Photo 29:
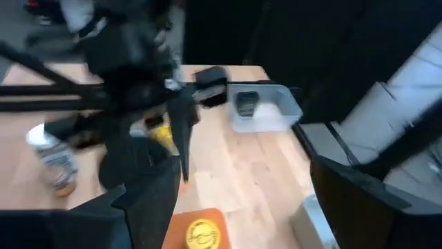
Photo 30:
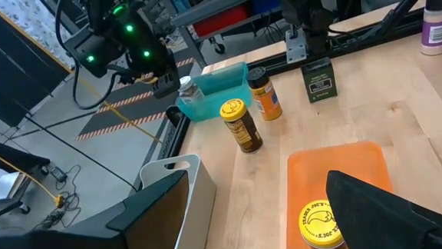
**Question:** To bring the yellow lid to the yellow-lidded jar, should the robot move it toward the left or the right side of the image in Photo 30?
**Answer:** Left.

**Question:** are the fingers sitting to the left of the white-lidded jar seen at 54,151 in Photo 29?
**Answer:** No.

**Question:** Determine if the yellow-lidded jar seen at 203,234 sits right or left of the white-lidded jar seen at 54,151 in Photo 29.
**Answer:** Right.

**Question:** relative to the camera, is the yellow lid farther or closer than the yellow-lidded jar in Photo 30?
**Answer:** Closer.

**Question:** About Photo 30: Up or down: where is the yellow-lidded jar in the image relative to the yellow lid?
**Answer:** Up.

